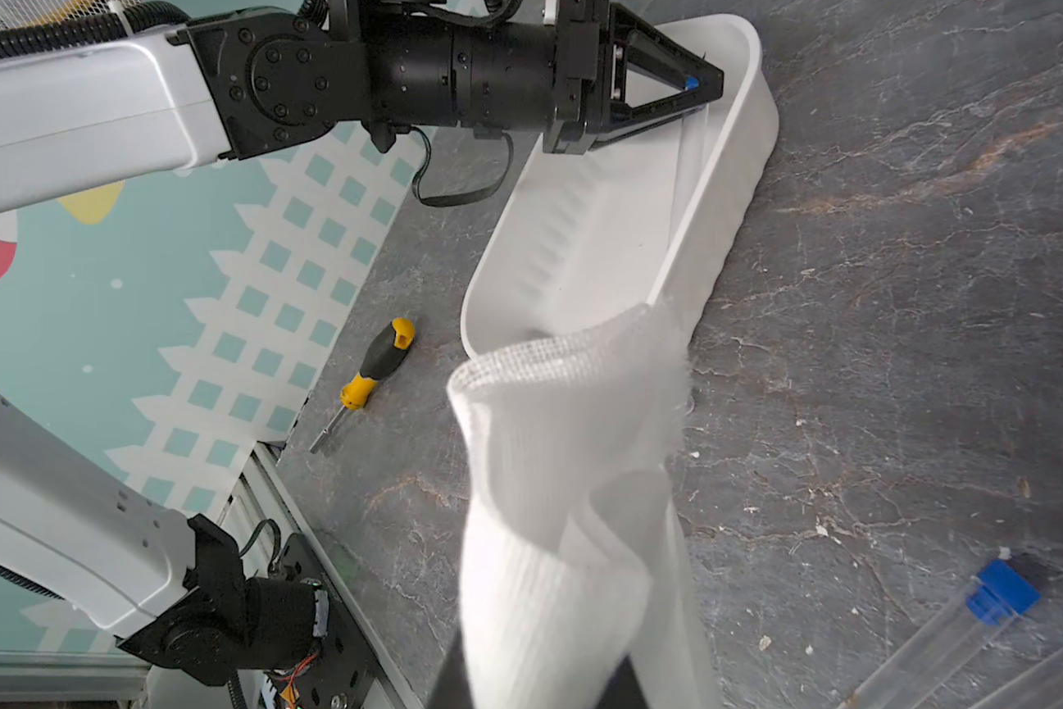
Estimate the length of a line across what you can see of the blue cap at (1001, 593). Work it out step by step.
Real size ≈ 2.1 cm
Opposite edges: (979, 620), (1018, 574)
Size in pixels = √((1018 − 979)² + (620 − 574)²) = 60 px
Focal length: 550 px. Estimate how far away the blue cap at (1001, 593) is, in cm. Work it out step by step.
Distance from the camera = focal length × real size / size in pixels = 550 × 2.1 / 60 = 19.2 cm
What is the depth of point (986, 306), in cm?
24.7
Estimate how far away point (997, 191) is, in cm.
26.0
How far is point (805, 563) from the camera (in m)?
0.26
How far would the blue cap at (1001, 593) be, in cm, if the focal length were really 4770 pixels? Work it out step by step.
Distance from the camera = focal length × real size / size in pixels = 4770 × 2.1 / 60 = 166.9 cm
